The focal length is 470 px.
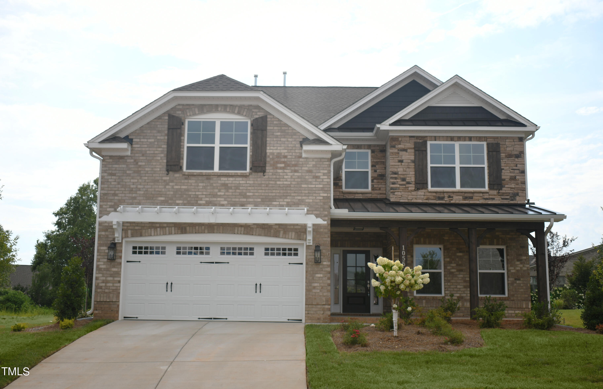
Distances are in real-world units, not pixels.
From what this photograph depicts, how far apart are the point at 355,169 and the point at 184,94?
6.31 m

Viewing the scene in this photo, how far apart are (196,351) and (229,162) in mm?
5540

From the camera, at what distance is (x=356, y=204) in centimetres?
1471

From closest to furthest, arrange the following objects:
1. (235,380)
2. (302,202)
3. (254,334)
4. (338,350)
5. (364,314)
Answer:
(235,380), (338,350), (254,334), (302,202), (364,314)

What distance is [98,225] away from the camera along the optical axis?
1264 cm

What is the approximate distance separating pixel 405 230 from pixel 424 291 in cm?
236

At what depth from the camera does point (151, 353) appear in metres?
9.01

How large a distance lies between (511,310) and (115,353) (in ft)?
37.1

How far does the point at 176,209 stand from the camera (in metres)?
12.4

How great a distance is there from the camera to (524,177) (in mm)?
15109

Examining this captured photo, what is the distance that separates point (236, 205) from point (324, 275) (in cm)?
305

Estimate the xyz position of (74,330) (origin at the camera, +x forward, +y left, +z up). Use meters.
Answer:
(10.77, 5.21, -3.12)

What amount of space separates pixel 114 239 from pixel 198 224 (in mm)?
2288

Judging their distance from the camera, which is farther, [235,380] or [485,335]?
[485,335]

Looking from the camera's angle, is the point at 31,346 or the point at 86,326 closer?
the point at 31,346

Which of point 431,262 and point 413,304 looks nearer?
point 413,304

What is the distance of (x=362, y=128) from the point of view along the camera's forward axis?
53.7ft

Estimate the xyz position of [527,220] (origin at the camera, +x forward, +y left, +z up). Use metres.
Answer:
(13.55, -6.53, -0.76)

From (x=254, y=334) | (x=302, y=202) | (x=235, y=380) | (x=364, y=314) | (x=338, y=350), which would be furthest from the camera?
(x=364, y=314)

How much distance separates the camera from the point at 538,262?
1349cm

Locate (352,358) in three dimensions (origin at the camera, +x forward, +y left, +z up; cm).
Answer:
(848, -93, -296)

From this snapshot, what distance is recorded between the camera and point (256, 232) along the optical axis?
1262 cm

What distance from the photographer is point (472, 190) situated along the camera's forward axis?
1506 centimetres
